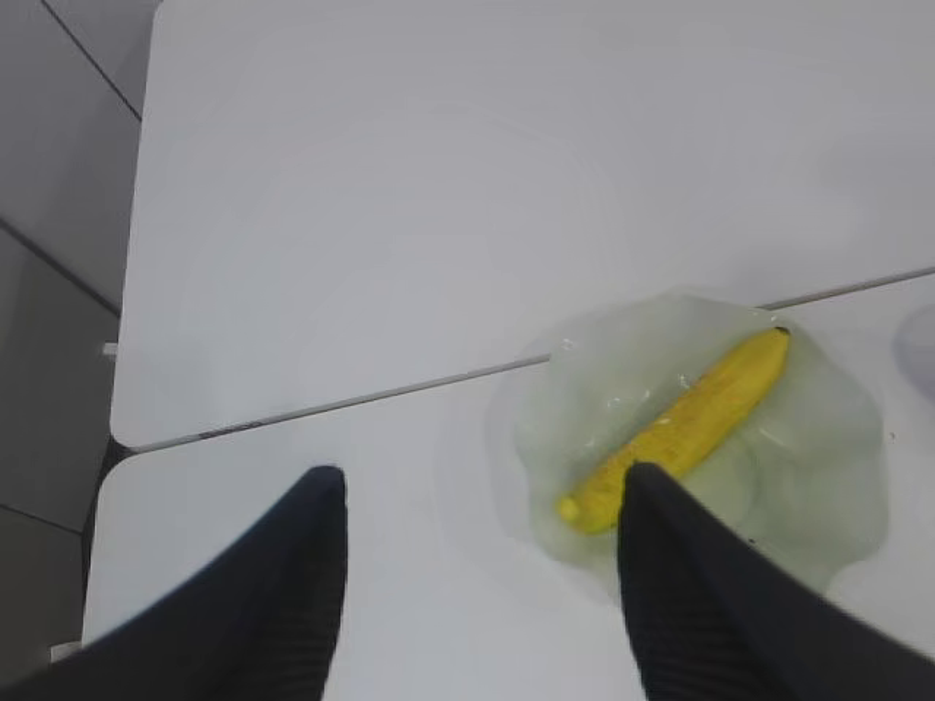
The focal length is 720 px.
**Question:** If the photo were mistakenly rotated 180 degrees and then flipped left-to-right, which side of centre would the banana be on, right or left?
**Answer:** Right

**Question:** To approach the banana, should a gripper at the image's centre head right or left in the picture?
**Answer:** Right

